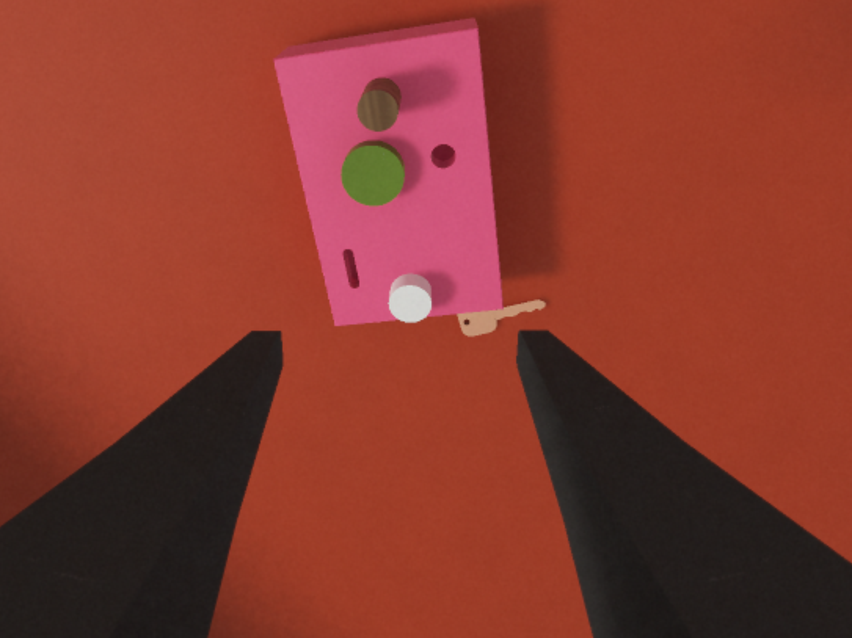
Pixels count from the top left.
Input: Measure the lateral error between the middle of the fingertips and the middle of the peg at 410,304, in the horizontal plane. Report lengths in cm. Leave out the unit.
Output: 7.0
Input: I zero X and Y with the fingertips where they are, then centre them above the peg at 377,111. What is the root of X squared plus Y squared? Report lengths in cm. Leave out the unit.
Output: 3.4
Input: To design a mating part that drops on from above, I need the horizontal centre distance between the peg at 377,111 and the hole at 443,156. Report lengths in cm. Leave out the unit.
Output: 3.9
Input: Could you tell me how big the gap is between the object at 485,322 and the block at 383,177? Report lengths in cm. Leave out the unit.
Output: 1.3
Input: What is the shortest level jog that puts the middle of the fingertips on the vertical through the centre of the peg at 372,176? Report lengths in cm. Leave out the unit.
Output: 2.1
